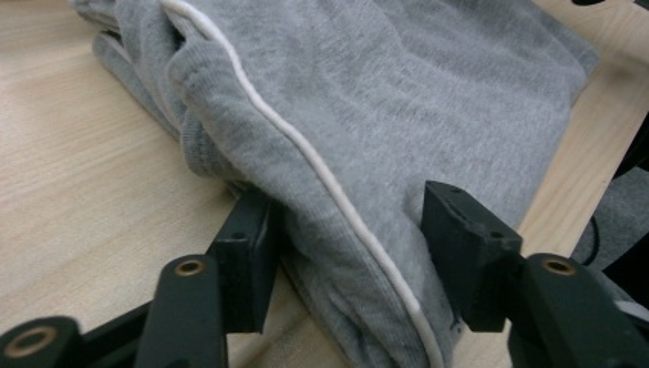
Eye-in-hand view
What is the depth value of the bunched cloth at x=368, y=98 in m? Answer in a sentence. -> The z-distance from the camera to the bunched cloth at x=368, y=98 is 0.141 m.
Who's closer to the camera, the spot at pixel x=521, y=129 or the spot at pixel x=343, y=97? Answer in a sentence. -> Of the spot at pixel x=343, y=97 and the spot at pixel x=521, y=129, the one nearer the lens is the spot at pixel x=343, y=97.
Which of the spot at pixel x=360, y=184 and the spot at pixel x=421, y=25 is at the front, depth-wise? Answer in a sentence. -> Of the spot at pixel x=421, y=25 and the spot at pixel x=360, y=184, the one nearer the lens is the spot at pixel x=360, y=184.
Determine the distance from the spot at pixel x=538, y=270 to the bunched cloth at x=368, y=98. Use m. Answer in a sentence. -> As the crow flies, the spot at pixel x=538, y=270 to the bunched cloth at x=368, y=98 is 0.097 m.
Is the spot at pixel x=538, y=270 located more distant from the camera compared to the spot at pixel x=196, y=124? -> no
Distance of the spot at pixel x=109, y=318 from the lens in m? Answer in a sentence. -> The spot at pixel x=109, y=318 is at a depth of 0.091 m.
